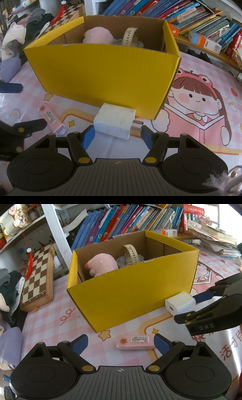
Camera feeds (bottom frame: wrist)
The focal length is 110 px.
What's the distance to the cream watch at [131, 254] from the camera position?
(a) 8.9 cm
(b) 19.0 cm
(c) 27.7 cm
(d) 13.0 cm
(c) 27.7 cm

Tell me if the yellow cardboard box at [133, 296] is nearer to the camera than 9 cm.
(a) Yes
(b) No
(b) No

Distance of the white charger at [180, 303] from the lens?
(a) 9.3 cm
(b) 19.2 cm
(b) 19.2 cm

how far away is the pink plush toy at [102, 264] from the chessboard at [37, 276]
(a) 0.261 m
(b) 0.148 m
(a) 0.261 m

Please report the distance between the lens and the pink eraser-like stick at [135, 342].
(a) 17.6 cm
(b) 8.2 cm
(a) 17.6 cm

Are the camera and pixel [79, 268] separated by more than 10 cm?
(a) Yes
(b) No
(a) Yes

